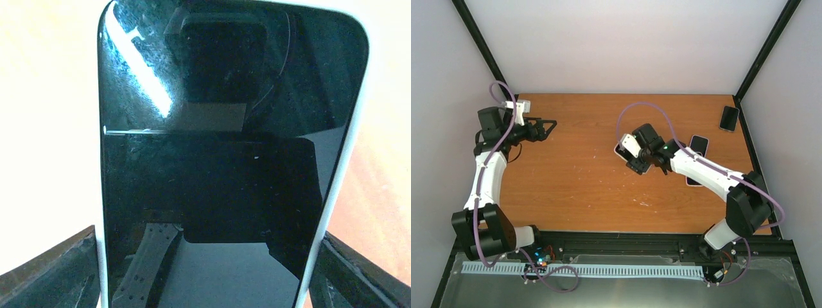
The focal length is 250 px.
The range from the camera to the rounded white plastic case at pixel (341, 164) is 2.9 in.
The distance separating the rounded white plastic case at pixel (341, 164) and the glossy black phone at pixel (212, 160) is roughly 1.5 in.
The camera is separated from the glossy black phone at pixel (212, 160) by 2.9 in.
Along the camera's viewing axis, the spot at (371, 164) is 11.3 in out.
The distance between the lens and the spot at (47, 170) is 7.8 in.
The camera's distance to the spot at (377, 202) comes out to 11.2 in.
